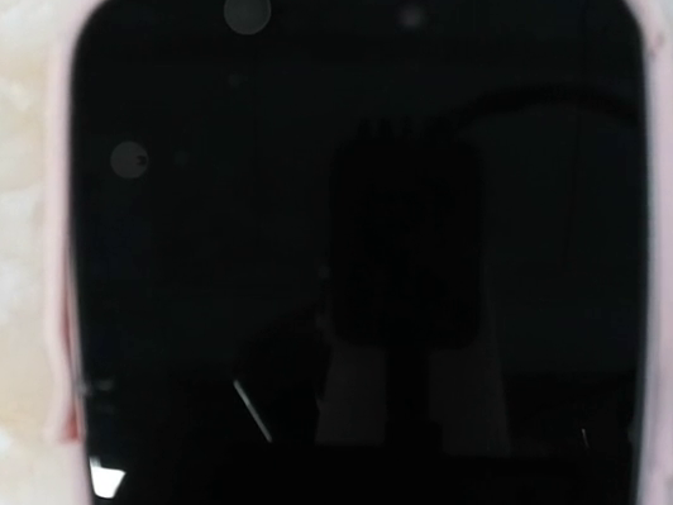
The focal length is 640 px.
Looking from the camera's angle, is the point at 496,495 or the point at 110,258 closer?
the point at 496,495

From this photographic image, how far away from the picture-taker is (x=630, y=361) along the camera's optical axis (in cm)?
9.9

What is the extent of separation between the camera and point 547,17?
11.3 cm

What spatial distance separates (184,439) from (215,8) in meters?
0.083

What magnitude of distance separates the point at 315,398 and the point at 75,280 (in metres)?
0.054

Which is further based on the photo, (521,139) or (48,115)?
(48,115)

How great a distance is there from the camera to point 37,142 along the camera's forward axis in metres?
0.130

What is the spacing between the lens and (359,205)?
110mm

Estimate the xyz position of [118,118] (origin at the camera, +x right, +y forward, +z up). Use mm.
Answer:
(-44, 124, 27)

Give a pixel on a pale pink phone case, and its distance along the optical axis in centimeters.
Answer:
[57,251], 12.4 centimeters

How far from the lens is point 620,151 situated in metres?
0.107

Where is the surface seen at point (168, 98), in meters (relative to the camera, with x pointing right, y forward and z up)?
(-0.033, 0.121, 0.030)

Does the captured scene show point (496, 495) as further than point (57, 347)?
No

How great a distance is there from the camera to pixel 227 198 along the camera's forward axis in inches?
4.54

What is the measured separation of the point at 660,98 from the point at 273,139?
0.072m

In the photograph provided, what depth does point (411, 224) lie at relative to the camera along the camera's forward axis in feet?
0.352

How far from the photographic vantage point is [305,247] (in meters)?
0.110

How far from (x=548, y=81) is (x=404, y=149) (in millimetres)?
29
